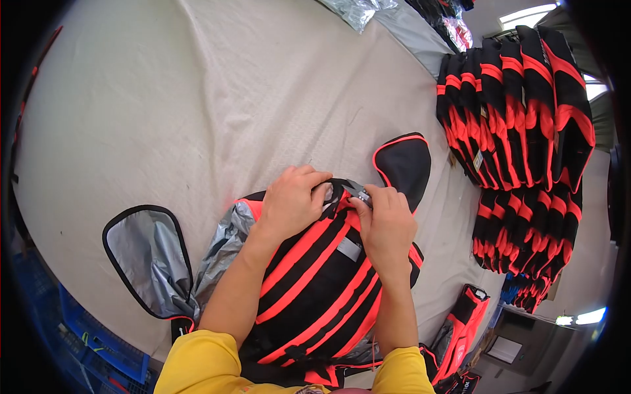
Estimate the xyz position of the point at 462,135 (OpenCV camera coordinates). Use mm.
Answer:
(490, -200, 517)

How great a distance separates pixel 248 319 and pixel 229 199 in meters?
0.219

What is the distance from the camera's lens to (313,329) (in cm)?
29.9

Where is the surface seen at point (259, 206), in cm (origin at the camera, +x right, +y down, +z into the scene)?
(-9.5, 2.0, 33.1)

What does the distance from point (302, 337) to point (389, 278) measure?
7.27 inches

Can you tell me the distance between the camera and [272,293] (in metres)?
0.328

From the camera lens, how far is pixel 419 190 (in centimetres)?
45.7

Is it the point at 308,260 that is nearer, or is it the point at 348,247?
the point at 308,260

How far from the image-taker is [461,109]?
0.492m

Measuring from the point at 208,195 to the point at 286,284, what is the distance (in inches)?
8.50

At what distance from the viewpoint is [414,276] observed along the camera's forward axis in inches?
19.02

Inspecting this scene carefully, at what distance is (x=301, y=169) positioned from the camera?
0.336 meters

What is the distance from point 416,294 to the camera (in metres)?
0.553

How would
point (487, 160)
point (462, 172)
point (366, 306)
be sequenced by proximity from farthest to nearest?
point (462, 172) > point (487, 160) > point (366, 306)

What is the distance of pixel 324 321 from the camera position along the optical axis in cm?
30.9

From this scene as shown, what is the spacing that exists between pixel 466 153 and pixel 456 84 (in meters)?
0.253

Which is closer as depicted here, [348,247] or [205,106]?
[205,106]

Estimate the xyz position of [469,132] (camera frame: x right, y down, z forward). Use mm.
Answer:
(510, -206, 498)

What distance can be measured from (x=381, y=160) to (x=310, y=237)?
0.228 m

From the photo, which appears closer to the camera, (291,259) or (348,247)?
(291,259)

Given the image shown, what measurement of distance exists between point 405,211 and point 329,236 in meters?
0.149

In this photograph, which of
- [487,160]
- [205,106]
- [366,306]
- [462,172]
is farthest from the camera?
[462,172]

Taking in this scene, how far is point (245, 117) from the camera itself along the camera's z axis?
356mm
